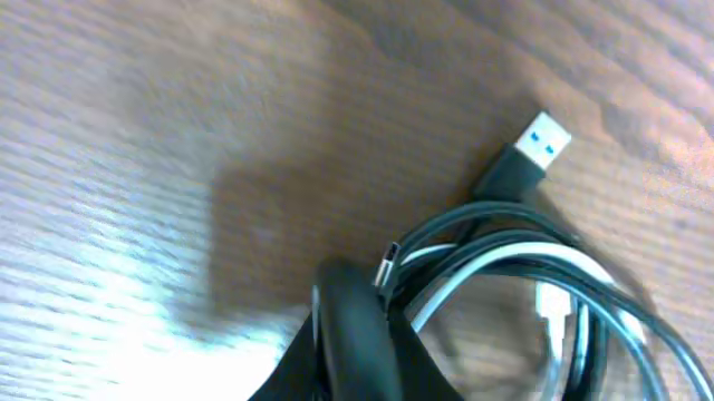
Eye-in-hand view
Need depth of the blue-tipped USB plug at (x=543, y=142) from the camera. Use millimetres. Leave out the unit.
116

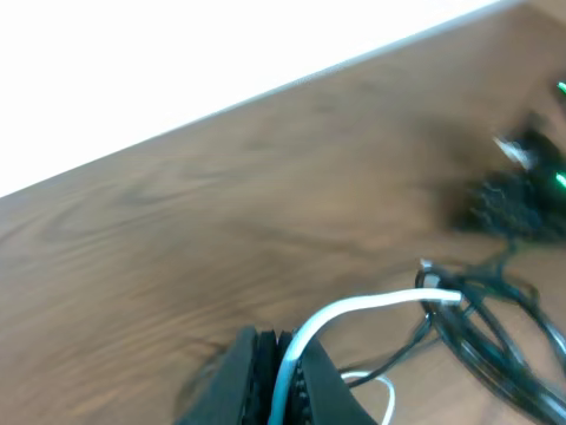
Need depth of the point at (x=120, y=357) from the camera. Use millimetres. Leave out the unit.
411

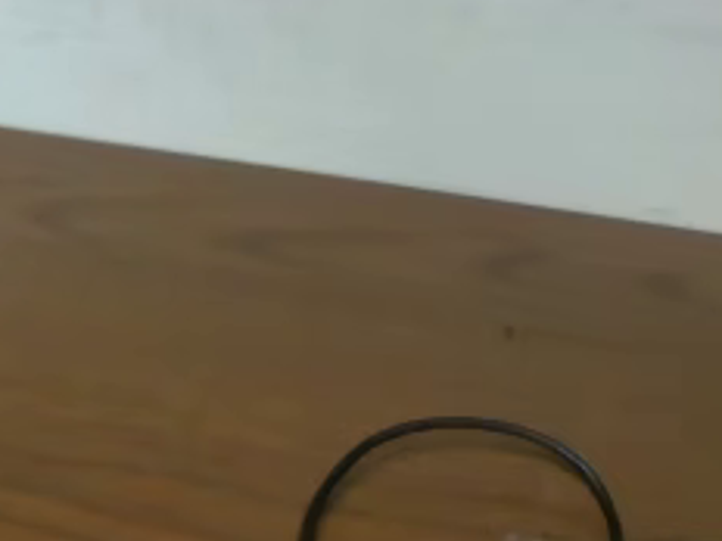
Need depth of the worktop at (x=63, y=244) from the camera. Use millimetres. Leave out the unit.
514

